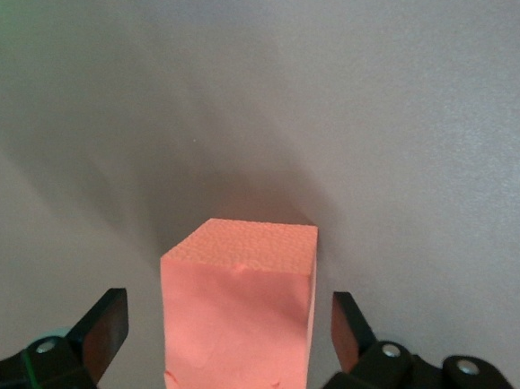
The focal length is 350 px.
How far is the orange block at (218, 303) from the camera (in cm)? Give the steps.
Physical size ≈ 5.8 cm
Edges: (163, 303), (312, 303)
Size in pixels = 312 - 163 = 149 px
Distance = focal length × physical size / size in pixels = 350 × 5.8 / 149 = 13.6 cm
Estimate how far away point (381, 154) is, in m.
0.162
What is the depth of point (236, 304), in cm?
12.8
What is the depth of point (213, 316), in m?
0.132
